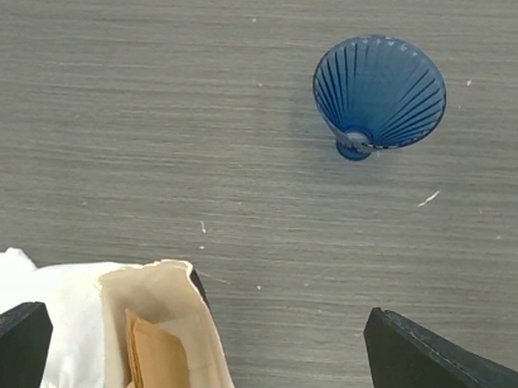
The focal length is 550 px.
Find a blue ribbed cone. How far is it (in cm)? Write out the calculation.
Location: (378, 78)
Endpoints: (361, 36), (398, 146)
Span in the image = sqrt((398 - 361)^2 + (146 - 36)^2) = 116 px
Actual span ≈ 8.7 cm
Distance from the camera = focal length * actual span / span in the image = 550 * 8.7 / 116 = 41.2 cm
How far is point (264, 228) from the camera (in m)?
0.439
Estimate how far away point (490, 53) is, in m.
0.489
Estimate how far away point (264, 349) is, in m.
0.408
